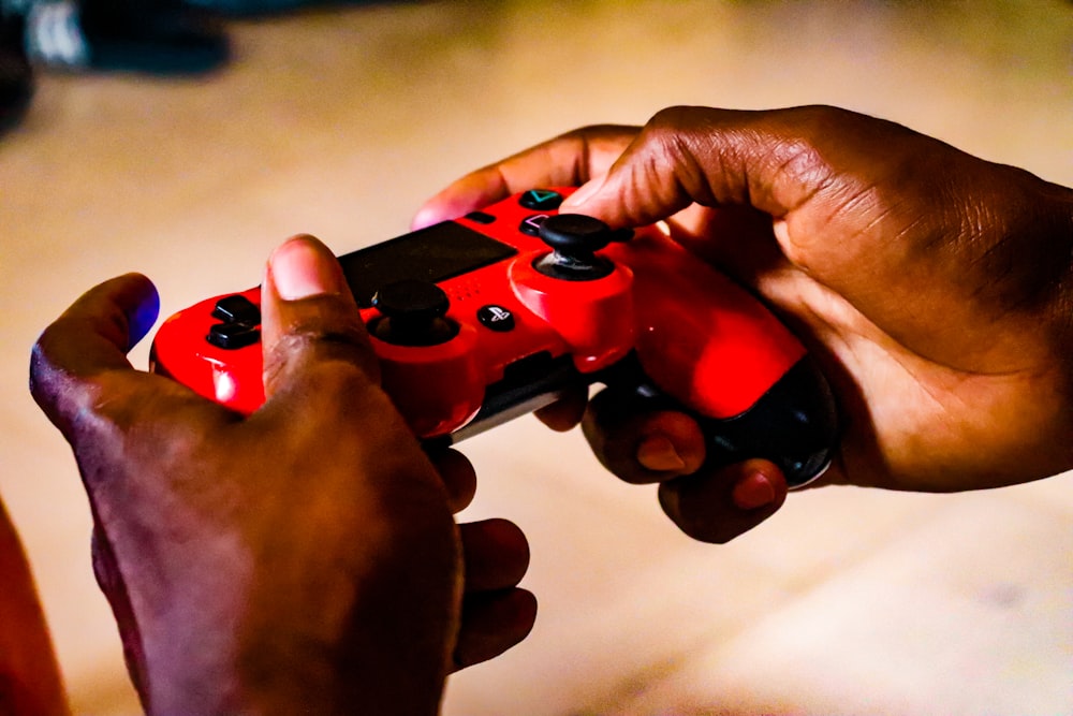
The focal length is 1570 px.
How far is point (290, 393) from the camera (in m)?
0.29
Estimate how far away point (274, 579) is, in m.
0.28
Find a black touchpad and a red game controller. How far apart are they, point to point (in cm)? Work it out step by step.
Black touchpad: at (421, 258), depth ≈ 37.5 cm
Red game controller: at (543, 334), depth ≈ 35.5 cm
Difference across the image ≈ 3.5 cm
Depth difference = 37.5 - 35.5 = 2.0 cm
Distance = √(difference across the image² + depth difference²) = √(3.5² + 2.0²) = 4.0 cm
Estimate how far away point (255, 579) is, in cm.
28.1
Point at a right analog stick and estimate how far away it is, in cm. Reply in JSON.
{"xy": [575, 247], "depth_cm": 36.7}
